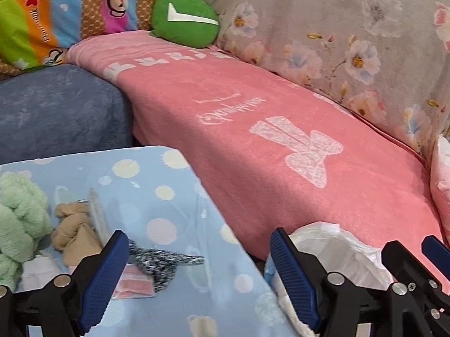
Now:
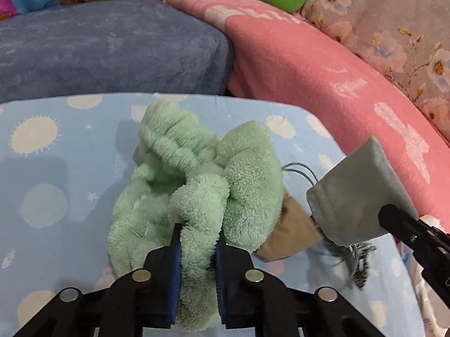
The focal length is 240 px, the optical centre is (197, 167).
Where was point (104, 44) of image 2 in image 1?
[16, 120]
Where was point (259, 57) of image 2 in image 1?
[142, 105]
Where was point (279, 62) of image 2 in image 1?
[155, 106]
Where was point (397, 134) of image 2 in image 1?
[277, 145]
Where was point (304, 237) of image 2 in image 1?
[92, 253]
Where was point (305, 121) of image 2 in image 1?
[158, 158]
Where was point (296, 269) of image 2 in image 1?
hidden
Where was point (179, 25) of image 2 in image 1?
[80, 89]
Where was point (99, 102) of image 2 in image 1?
[0, 171]
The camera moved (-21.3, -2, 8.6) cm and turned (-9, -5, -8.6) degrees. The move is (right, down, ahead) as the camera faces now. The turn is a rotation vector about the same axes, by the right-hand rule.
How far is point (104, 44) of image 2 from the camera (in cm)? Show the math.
Same point in image 1: (16, 120)
Lens distortion: too large to triangulate
Estimated depth ≈ 40.0 cm
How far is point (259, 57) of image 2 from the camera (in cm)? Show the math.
Same point in image 1: (142, 105)
Lens distortion: too large to triangulate
Estimated depth ≈ 52.3 cm
